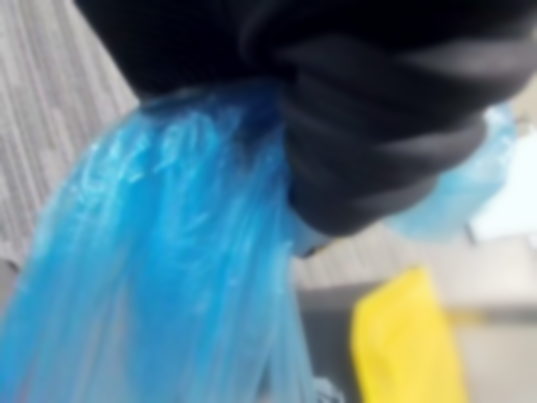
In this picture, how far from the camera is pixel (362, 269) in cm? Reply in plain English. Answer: Looks like 126.2 cm.
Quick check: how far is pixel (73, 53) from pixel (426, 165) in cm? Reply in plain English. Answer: Just about 89.8 cm.
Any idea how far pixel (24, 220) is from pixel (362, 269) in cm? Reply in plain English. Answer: roughly 123.4 cm
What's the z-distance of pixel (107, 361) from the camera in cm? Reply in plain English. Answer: Looks like 10.9 cm.
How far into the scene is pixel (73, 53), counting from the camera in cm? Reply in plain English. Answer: Roughly 64.7 cm from the viewpoint.
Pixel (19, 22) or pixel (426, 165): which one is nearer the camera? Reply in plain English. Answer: Pixel (426, 165) is closest.
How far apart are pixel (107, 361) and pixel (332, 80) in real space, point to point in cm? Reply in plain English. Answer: Close to 13.7 cm.
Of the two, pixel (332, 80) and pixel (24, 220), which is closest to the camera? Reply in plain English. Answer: Pixel (332, 80) is nearer.
